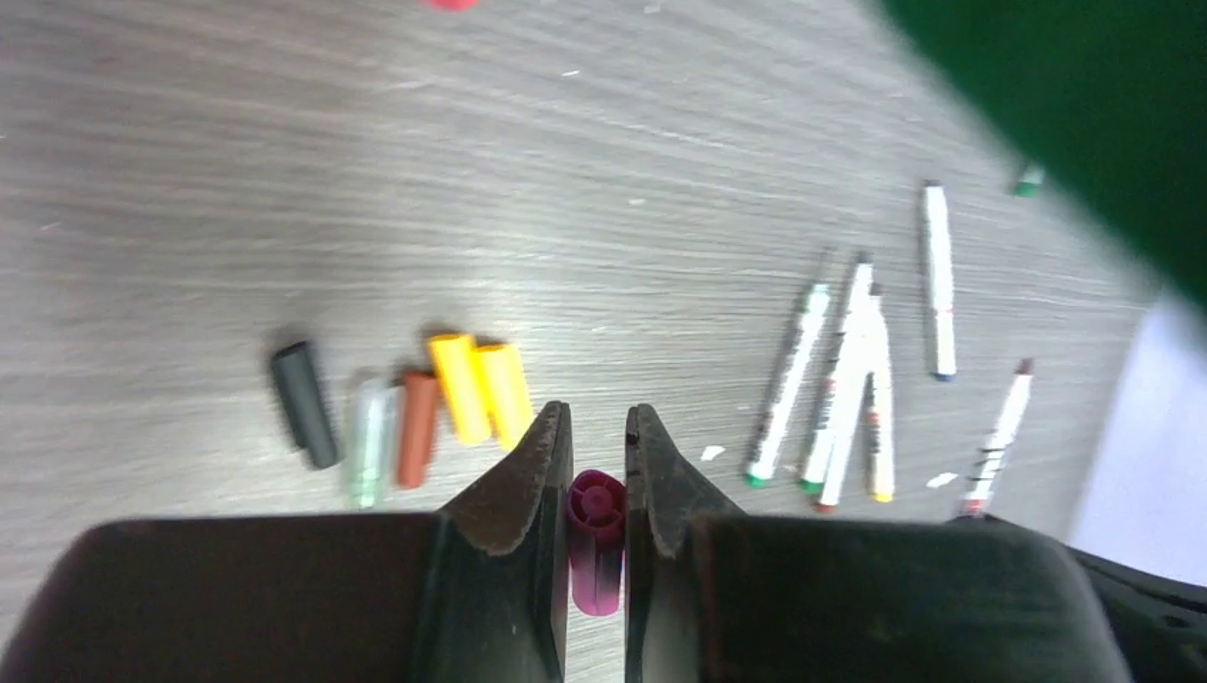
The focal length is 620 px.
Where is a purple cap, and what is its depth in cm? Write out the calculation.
Location: (597, 491)
Edge pixels: (592, 615), (597, 471)
Apparent size = sqrt((597 - 592)**2 + (615 - 471)**2) = 144 px
True size ~ 2.9 cm
Distance from the camera = focal length * true size / apparent size = 620 * 2.9 / 144 = 12.5 cm
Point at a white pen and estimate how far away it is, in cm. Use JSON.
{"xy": [941, 283], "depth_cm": 36.6}
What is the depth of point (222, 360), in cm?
18.3
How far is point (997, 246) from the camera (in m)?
0.394
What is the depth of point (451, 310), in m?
0.216
